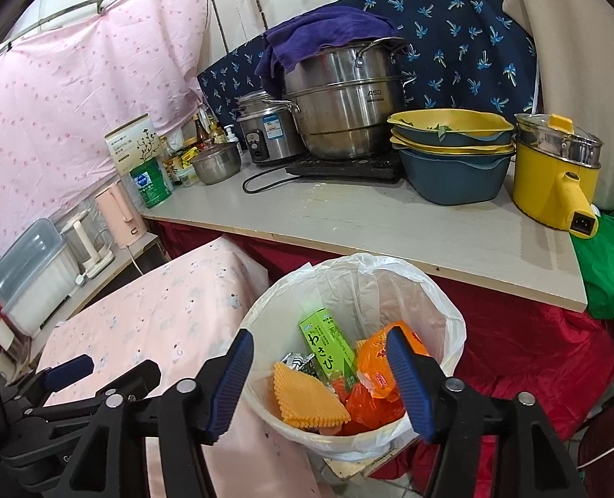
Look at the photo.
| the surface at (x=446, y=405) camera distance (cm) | 6.3 |
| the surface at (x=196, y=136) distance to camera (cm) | 115.3 |
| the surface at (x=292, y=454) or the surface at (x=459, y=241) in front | surface at (x=292, y=454) |
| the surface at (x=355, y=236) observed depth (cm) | 38.9 |
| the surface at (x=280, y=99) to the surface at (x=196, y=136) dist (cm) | 78.8 |
